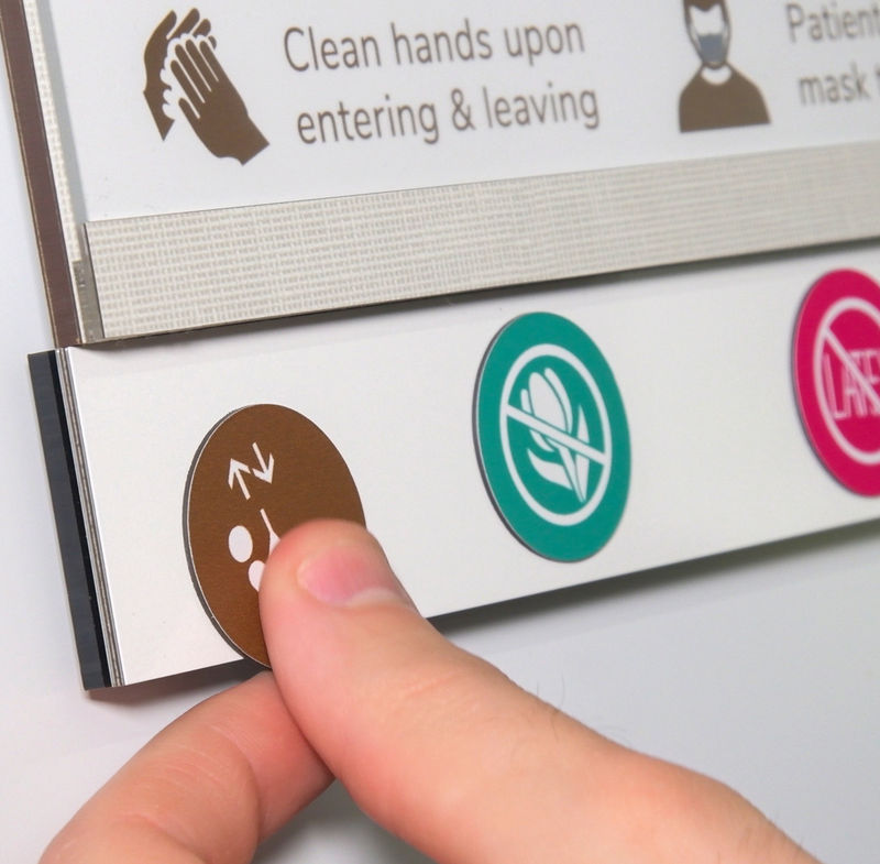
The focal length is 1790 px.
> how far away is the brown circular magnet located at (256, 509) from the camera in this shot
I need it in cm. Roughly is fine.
roughly 25 cm
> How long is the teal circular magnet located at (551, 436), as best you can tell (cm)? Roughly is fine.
roughly 4 cm
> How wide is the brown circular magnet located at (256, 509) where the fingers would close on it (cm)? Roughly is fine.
roughly 3 cm
